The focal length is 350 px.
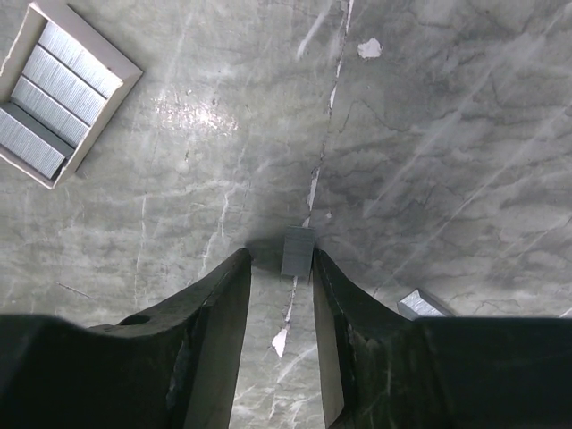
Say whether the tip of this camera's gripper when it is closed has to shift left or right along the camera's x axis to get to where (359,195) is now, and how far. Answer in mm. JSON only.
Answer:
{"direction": "right", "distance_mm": 31}

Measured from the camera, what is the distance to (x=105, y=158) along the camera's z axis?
0.437 ft

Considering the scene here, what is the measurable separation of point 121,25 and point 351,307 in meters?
0.11

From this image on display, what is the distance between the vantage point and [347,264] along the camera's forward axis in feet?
0.50

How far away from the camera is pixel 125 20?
0.11 m

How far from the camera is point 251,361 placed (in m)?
0.19

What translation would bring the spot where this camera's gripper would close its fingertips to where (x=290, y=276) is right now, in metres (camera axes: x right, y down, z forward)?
(0.004, 0.010, 0.008)

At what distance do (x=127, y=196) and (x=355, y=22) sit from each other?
0.11 m

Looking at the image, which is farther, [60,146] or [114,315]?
[114,315]

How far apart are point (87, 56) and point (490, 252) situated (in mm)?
164

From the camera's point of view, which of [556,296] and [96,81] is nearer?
[96,81]

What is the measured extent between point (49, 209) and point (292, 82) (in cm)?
11.5

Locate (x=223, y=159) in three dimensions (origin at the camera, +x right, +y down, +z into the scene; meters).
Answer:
(-0.025, -0.020, 0.131)

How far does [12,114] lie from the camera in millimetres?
116

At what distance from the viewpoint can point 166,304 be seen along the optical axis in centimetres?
8.7

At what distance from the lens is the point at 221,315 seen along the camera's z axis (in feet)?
0.31

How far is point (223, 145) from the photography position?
0.13m

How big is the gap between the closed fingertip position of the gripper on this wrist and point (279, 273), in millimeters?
11

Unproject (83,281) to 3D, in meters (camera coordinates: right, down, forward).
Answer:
(-0.100, 0.033, 0.167)

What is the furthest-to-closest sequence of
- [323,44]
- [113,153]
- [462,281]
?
[462,281] → [113,153] → [323,44]

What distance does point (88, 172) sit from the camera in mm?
137

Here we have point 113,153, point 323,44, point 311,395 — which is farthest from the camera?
point 311,395

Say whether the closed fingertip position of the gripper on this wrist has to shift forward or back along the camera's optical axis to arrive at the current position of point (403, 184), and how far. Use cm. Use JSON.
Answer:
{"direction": "back", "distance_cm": 1.8}

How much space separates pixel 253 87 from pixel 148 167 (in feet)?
0.17

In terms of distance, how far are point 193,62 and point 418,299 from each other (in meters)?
0.13

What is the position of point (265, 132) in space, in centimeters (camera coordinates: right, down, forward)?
(-0.9, -2.8, 12.4)

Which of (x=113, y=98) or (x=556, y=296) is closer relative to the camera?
(x=113, y=98)
